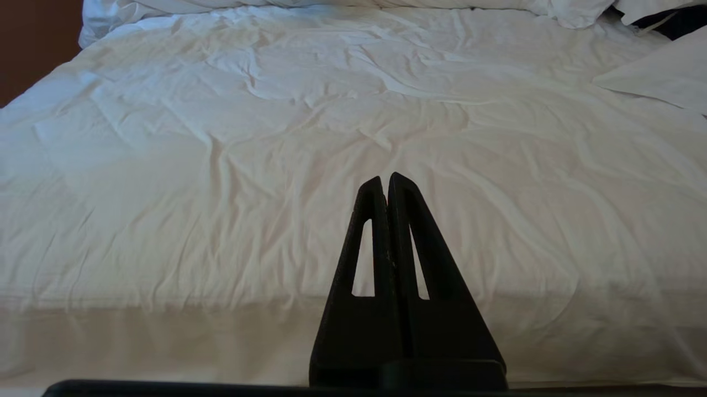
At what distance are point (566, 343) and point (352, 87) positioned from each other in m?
0.60

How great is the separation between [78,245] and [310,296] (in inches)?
12.64

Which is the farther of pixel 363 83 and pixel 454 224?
pixel 363 83

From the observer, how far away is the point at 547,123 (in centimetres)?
64.1

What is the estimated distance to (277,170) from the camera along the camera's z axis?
1.853 feet

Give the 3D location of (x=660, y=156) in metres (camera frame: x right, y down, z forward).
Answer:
(0.486, -0.075, 0.558)

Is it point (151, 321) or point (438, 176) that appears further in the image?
point (438, 176)

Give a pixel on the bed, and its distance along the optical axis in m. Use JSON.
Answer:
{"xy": [220, 165], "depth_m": 0.577}

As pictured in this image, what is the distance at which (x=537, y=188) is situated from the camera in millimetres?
517

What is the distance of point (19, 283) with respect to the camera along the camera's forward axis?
435mm

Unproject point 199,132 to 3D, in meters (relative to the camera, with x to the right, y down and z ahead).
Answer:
(-0.282, -0.131, 0.654)

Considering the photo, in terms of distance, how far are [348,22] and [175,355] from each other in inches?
39.00

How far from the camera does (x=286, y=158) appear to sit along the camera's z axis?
0.59 meters

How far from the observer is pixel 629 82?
0.71m

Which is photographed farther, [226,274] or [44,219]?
[44,219]

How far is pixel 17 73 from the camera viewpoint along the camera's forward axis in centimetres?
162.4

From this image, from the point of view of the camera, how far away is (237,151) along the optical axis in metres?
0.60

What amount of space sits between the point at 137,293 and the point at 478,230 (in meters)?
0.43
